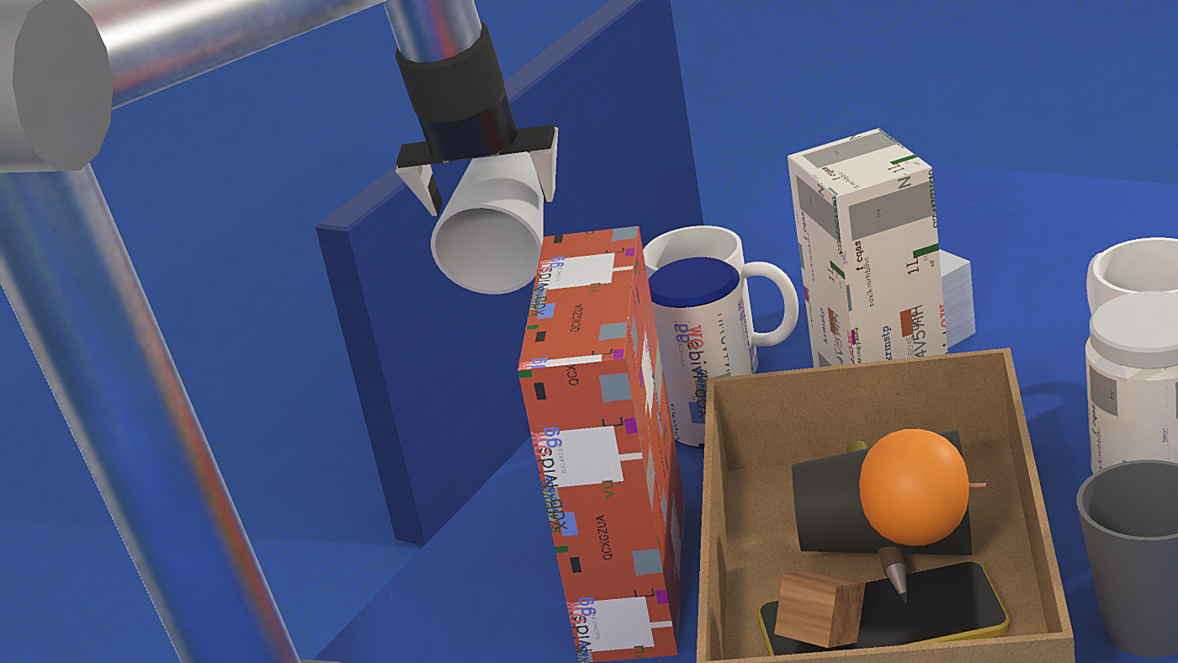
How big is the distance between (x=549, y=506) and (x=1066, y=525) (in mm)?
339

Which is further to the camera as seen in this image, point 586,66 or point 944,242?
point 586,66

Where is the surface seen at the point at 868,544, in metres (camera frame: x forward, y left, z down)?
(1.221, -0.171, 0.131)

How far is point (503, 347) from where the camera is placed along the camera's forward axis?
285.5cm

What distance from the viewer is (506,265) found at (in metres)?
1.364

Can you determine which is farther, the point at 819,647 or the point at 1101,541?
the point at 819,647

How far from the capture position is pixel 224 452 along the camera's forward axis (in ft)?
10.058

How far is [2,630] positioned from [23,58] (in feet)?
6.959

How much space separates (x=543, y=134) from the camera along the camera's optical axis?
4.308 feet

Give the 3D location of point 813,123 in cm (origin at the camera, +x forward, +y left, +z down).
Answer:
(376.4, -42.3, -39.3)

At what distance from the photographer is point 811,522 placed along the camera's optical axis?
1.219m

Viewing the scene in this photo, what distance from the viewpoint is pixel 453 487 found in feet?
9.161

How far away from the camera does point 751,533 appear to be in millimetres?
1297

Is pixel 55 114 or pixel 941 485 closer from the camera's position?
pixel 55 114

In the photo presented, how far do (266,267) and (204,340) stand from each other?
0.257 meters

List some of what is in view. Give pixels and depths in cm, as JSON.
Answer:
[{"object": "block", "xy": [819, 608], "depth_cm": 114.6}, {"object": "cup", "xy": [490, 235], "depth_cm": 138.4}]

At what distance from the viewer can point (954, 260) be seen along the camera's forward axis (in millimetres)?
1450

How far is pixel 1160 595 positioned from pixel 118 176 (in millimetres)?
3285
